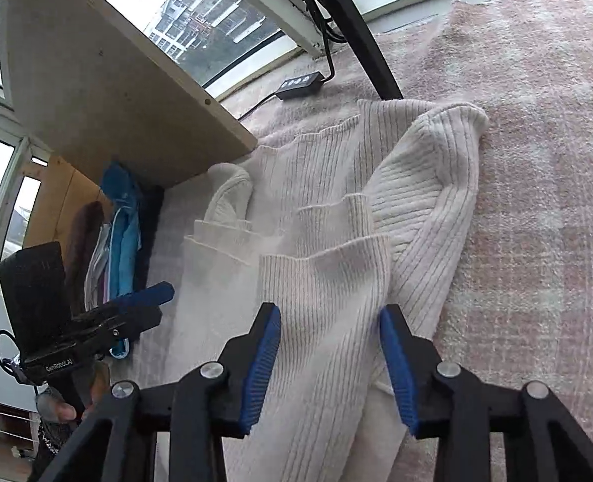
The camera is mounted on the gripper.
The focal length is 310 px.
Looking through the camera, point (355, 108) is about 0.212 m away.
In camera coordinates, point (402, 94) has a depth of 0.185 m.
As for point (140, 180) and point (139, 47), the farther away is point (140, 180).
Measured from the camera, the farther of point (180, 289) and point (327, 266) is point (180, 289).
